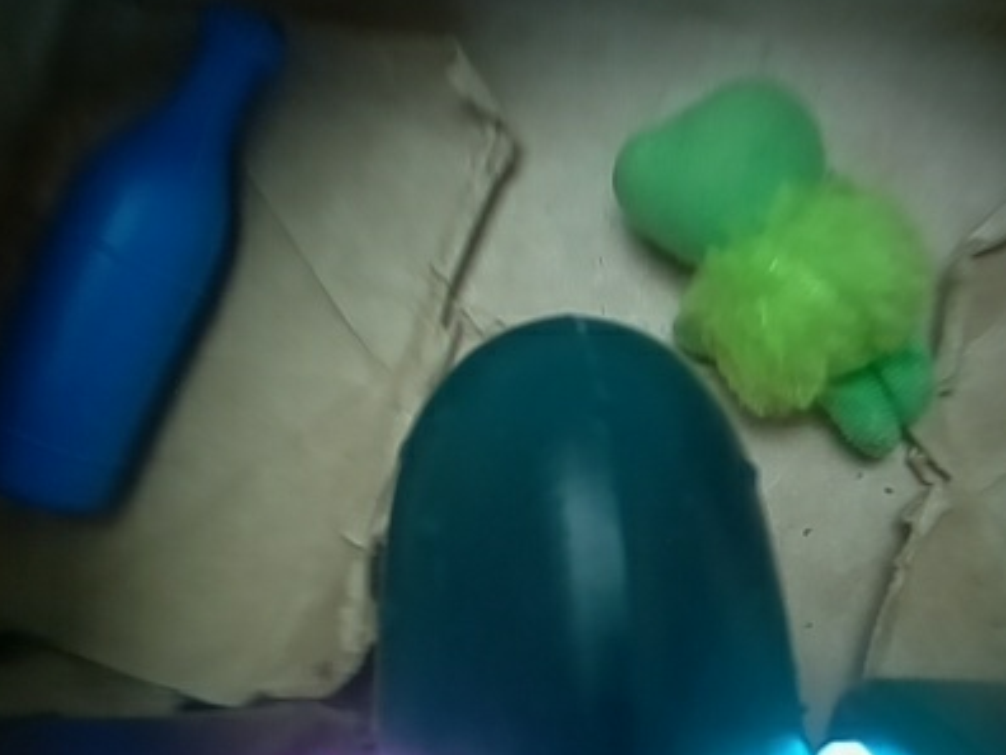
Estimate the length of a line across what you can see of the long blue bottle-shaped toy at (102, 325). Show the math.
True size ≈ 11.2 cm
Opposite edges: (21, 505), (246, 7)
Apparent size = sqrt((246 - 21)^2 + (505 - 7)^2) = 546 px
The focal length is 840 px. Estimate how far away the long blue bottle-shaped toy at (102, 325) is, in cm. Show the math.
Distance from the camera = focal length * true size / apparent size = 840 * 11.2 / 546 = 17.2 cm
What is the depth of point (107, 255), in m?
0.157
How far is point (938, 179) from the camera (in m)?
0.165
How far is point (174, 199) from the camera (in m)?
0.160
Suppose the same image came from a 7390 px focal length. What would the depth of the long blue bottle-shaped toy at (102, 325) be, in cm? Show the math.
Distance from the camera = focal length * true size / apparent size = 7390 * 11.2 / 546 = 151.6 cm
